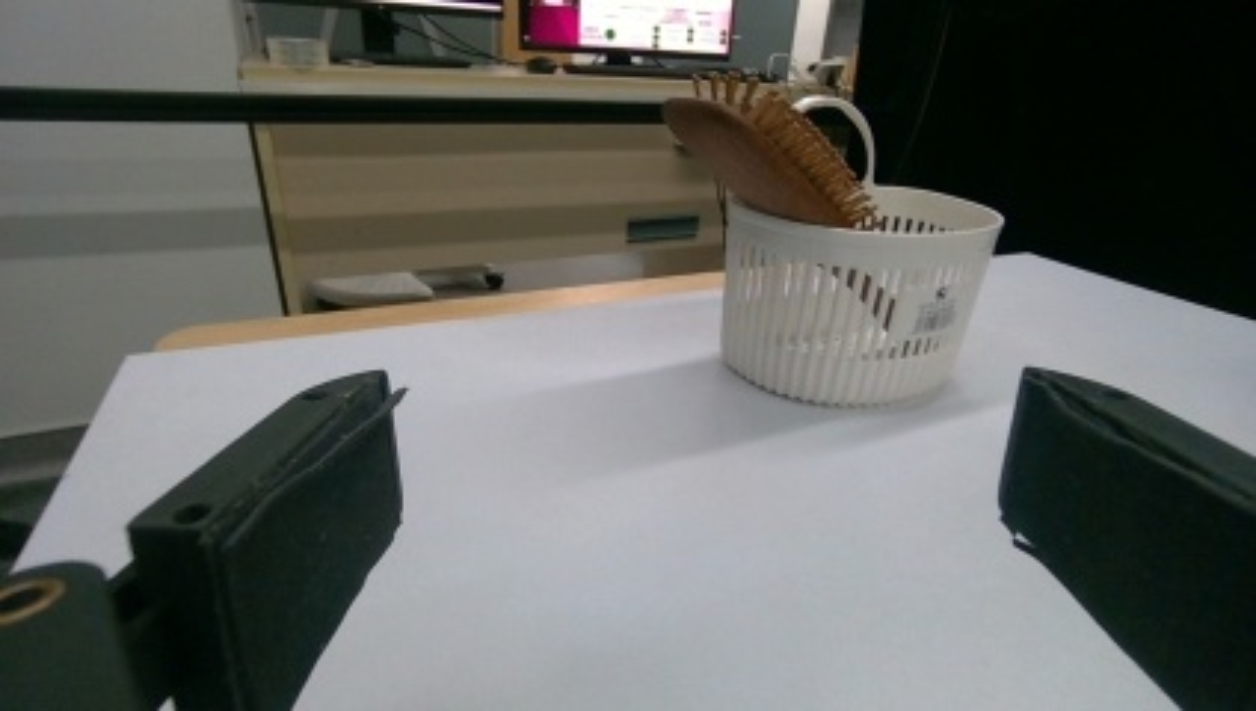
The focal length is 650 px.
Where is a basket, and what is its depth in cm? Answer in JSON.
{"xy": [848, 300], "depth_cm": 32.8}
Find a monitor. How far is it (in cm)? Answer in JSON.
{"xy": [620, 31], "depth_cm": 175.1}
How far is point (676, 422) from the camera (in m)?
0.338
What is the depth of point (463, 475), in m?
0.286
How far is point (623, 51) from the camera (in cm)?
177.4
